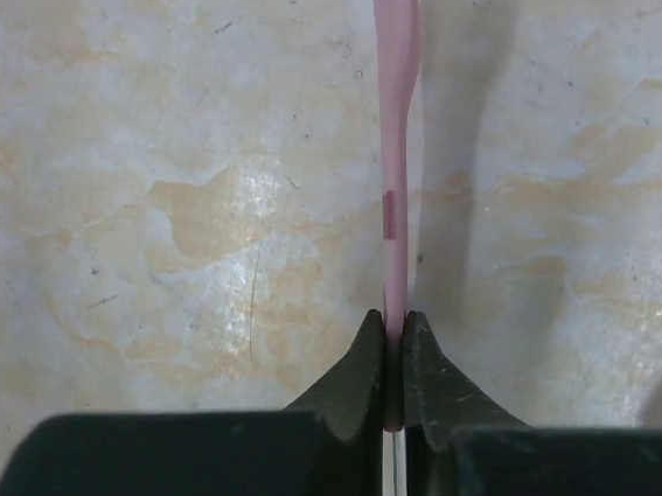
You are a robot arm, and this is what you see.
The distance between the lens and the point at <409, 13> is 5.6 in.
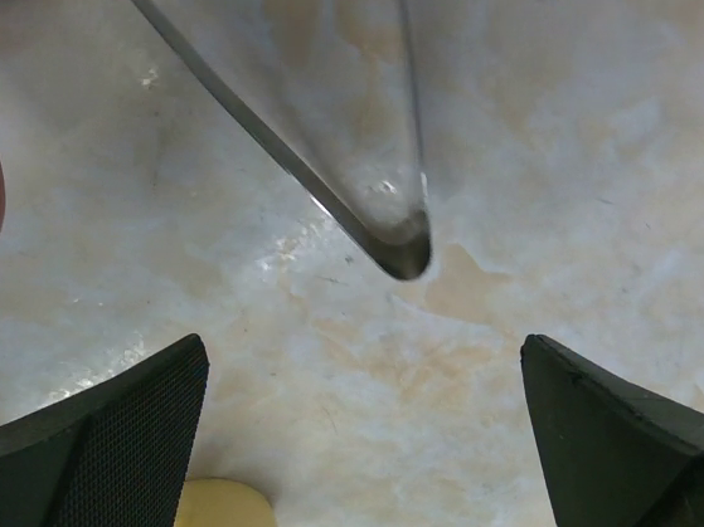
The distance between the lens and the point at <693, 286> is 8.4 in.
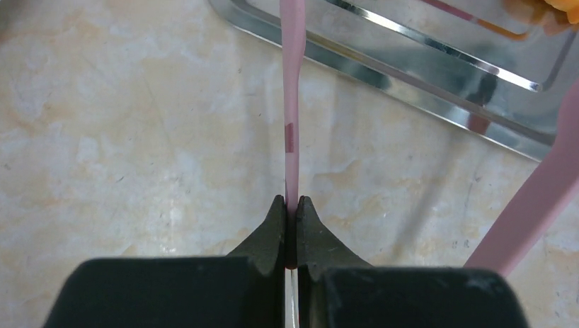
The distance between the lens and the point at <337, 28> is 7.3 in.
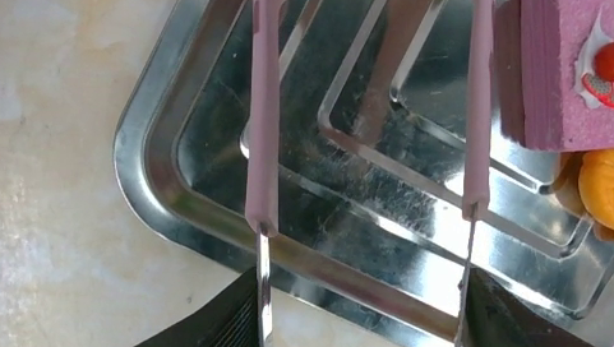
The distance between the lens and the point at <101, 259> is 8.9 in.
